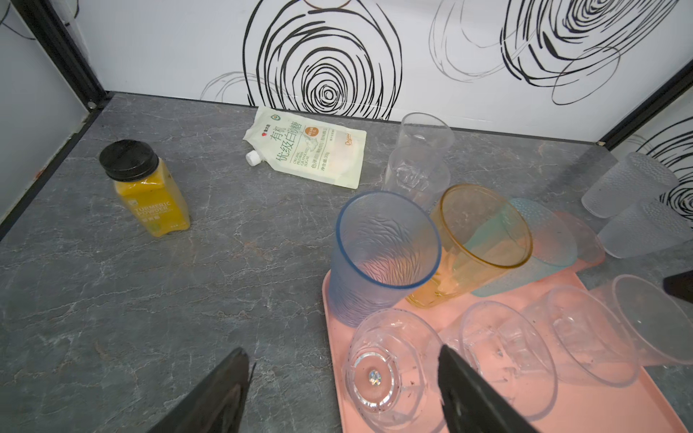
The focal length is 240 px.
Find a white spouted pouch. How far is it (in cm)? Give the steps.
Location: (306, 148)
Opposite edges: (245, 133), (362, 161)
Size in the image = sqrt((362 - 245)^2 + (161 - 133)^2) = 120 px
True size ≈ 20.3 cm
Depth = focal length * true size / size in the image = 240 * 20.3 / 120 = 40.6 cm
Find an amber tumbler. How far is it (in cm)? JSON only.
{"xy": [489, 229], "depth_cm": 24.2}
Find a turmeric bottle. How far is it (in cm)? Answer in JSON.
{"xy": [148, 191], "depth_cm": 24.7}
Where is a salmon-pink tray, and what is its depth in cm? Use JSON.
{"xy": [595, 409], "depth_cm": 27.8}
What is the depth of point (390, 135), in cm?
50.1
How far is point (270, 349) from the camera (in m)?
0.26
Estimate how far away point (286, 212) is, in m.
0.35
